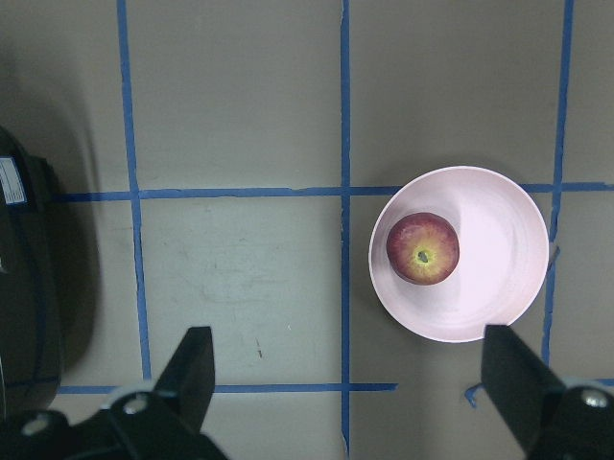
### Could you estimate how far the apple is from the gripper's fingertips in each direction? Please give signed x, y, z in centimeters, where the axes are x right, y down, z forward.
(9.5, -1.6, 28.2)

